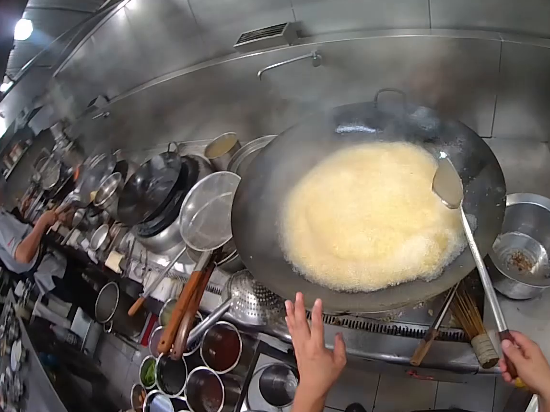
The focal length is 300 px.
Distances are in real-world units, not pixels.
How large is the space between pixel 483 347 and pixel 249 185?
2.423 ft

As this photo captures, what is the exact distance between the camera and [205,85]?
1566 millimetres

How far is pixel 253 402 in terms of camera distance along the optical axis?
115.7 cm

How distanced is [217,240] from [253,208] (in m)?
0.251

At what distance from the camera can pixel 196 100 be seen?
1.687 metres

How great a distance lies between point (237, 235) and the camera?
742mm

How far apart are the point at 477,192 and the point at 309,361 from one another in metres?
0.586

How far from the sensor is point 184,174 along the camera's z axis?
4.500 feet

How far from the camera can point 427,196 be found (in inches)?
28.80

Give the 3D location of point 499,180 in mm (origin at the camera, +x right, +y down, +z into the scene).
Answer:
(527, -66, 557)

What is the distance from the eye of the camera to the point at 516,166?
836mm

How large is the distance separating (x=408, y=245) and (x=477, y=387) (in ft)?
2.530

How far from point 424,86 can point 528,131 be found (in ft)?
1.852

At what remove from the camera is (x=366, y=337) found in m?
0.710

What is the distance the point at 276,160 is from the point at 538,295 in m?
0.834

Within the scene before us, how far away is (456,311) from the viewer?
0.651 m

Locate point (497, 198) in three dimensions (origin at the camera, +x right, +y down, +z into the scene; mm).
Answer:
(505, -20, 543)

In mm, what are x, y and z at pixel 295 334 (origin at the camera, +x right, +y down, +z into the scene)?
(26, 228, 495)
